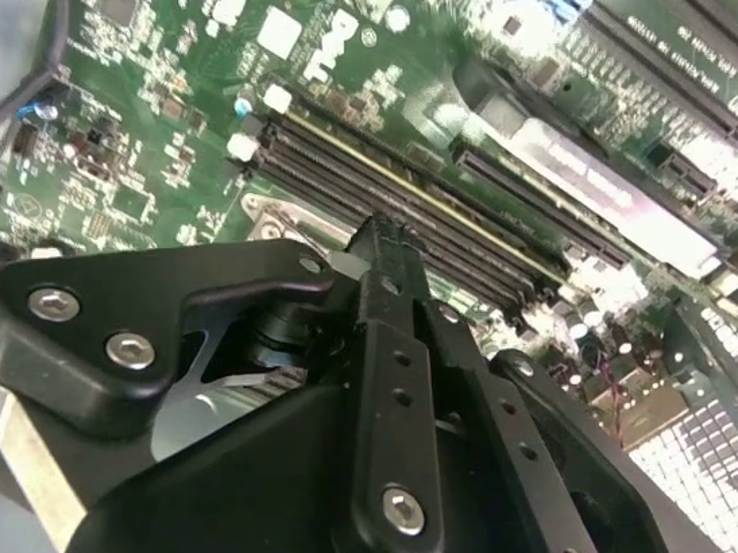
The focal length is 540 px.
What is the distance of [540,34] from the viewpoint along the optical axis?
0.186 m

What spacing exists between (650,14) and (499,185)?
7.4 centimetres

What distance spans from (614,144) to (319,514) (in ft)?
0.629

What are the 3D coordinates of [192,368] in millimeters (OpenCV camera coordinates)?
(-31, 16, 92)

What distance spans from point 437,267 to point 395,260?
0.106 metres

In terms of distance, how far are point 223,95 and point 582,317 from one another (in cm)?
18.6

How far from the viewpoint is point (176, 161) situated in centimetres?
21.7

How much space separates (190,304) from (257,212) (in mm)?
149

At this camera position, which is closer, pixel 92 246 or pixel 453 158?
pixel 453 158

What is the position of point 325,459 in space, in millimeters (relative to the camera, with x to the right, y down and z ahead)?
(-6, 25, 73)

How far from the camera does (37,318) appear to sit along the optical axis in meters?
0.066

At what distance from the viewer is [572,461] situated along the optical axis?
0.100 metres

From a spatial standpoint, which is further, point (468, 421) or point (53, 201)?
point (53, 201)

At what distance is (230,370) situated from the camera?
0.334ft

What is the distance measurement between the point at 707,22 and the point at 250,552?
21.0cm

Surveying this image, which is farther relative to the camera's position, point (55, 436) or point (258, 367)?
point (258, 367)

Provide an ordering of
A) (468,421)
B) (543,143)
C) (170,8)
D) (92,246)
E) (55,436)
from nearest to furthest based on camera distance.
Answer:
(55,436) → (468,421) → (543,143) → (170,8) → (92,246)

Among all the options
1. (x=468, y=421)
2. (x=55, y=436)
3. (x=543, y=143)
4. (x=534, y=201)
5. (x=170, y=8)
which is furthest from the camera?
(x=534, y=201)

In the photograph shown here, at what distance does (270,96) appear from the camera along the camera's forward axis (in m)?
0.180

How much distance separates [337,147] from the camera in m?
0.207

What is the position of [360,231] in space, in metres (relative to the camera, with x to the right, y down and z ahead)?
(-0.002, -0.013, 0.159)

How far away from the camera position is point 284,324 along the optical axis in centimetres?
10.6

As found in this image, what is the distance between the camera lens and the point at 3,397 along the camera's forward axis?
6.8cm
